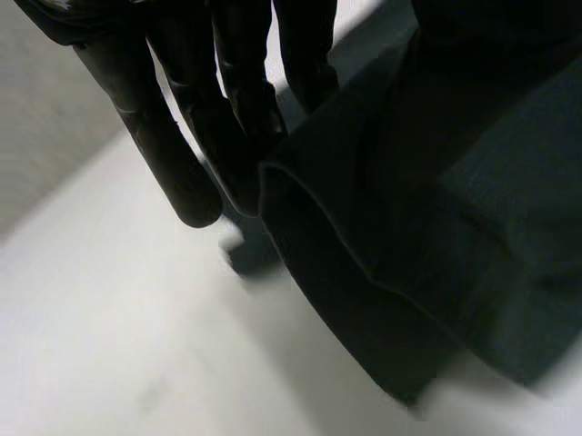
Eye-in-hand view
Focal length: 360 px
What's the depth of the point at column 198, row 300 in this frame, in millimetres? approx. 313 mm
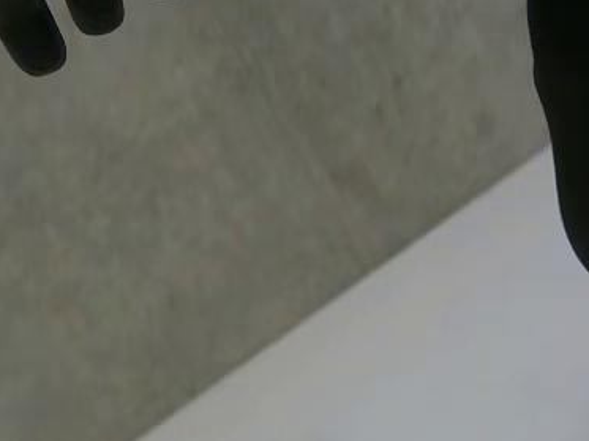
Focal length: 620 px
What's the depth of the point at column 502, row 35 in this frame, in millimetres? approx. 740 mm
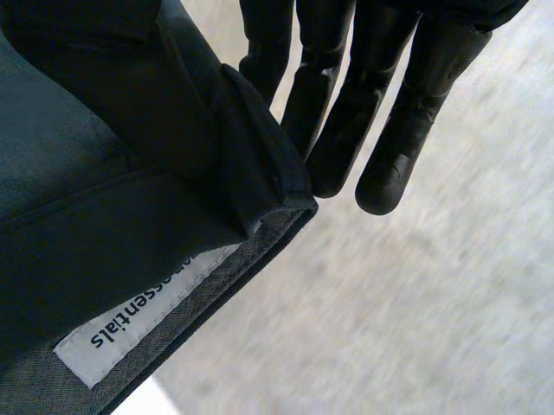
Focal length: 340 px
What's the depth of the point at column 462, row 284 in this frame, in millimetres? approx. 603 mm
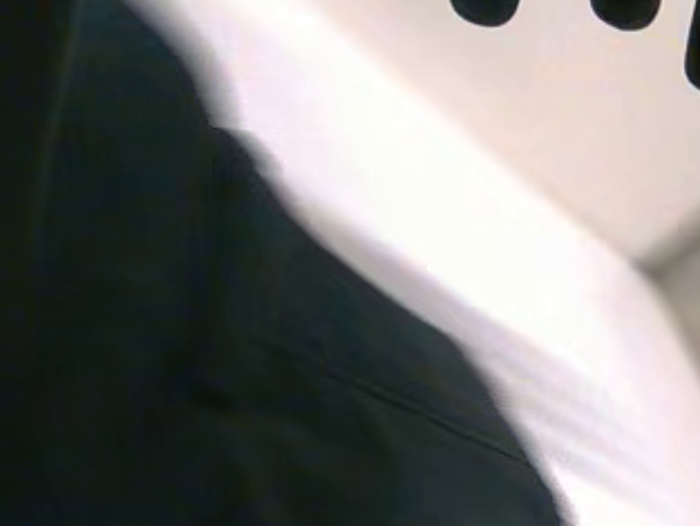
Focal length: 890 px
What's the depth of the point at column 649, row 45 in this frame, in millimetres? approx. 747 mm
